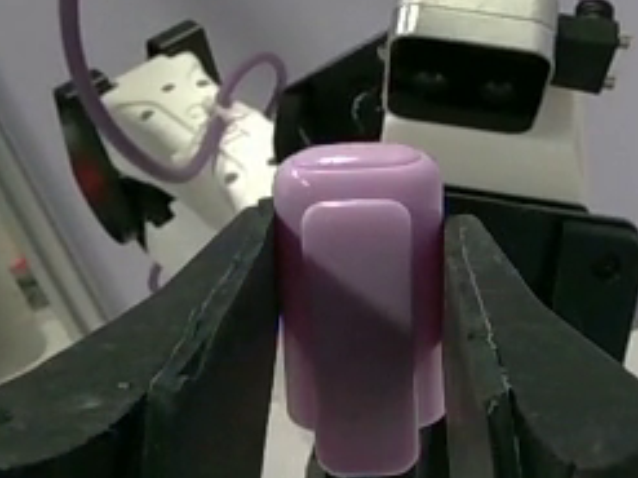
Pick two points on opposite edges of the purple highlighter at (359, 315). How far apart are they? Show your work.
Real size ≈ 4.8 cm
Opposite edges: (359, 145), (359, 476)
Apparent size = 476 - 145 = 331 px
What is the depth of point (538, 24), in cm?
25.6
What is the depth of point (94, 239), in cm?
82.1
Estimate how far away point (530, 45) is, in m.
0.253
